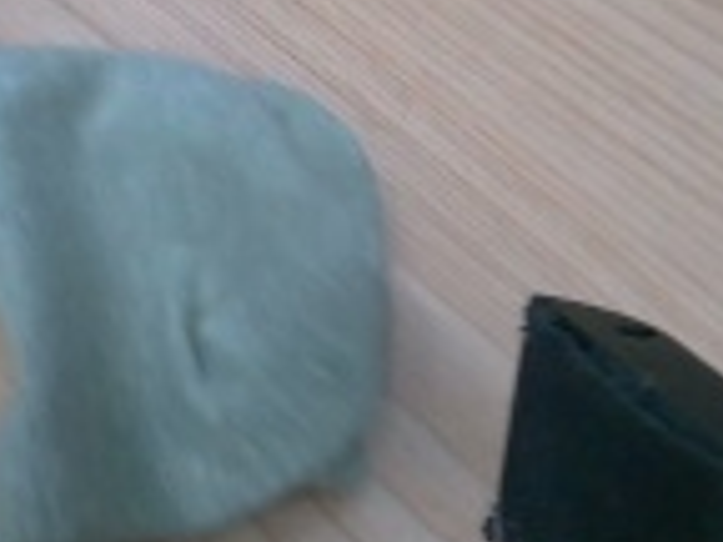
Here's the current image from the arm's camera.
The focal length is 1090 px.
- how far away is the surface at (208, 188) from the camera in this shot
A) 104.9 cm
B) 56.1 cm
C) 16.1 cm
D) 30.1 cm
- C
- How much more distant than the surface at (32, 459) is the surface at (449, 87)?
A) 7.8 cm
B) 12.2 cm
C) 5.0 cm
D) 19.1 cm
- A
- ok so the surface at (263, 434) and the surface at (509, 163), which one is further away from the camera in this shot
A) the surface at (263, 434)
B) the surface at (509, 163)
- B
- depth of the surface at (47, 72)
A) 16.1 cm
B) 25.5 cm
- A
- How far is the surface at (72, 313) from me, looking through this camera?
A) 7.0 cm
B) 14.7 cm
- B
